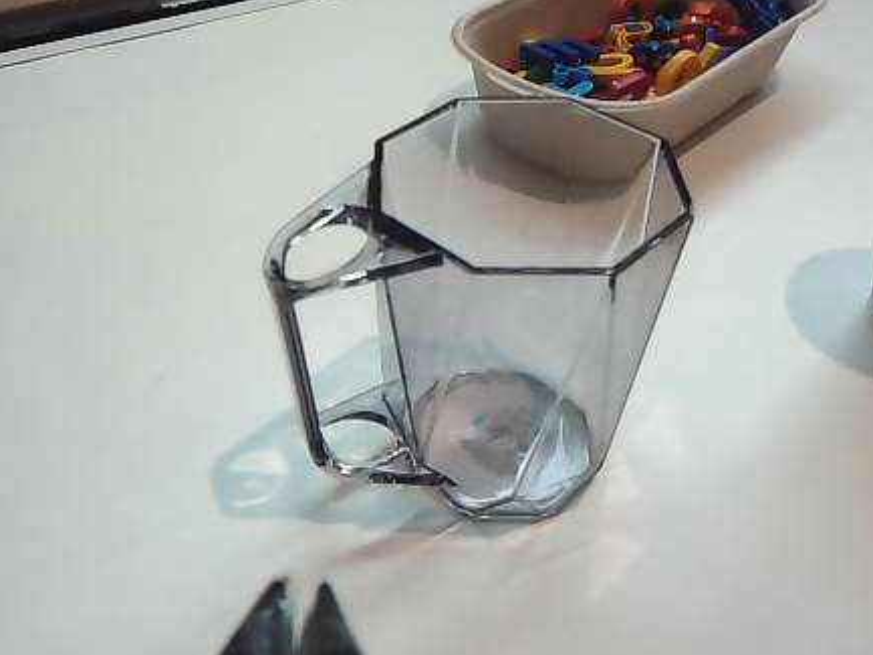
<question>would the mug near (x=519, y=226) be more than 5 cm across
Reply YES or NO.</question>
<answer>YES</answer>
<question>What depth does the camera see the mug near (x=519, y=226) at? Round it.</question>
<answer>Around 27 cm</answer>
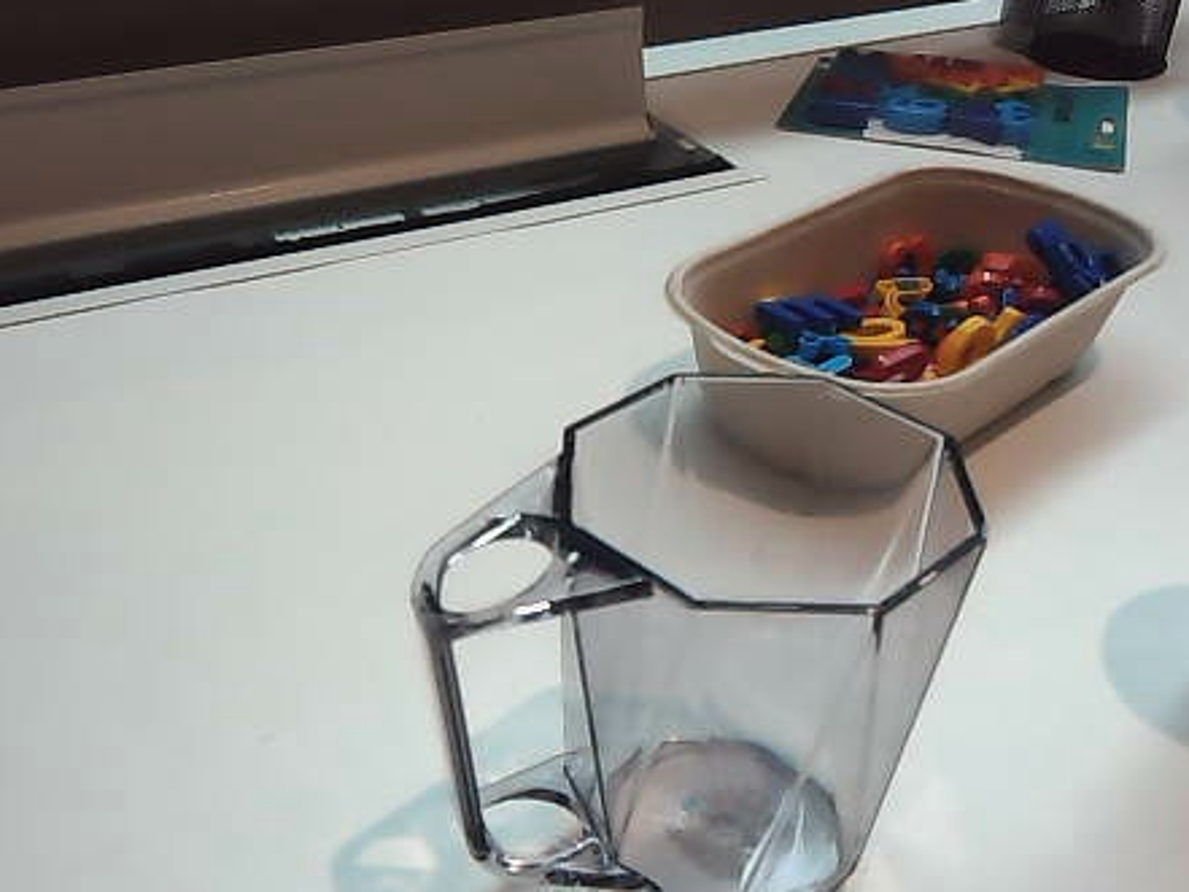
<question>What depth does the camera see the mug near (x=756, y=545) at? Round it.</question>
<answer>Around 27 cm</answer>
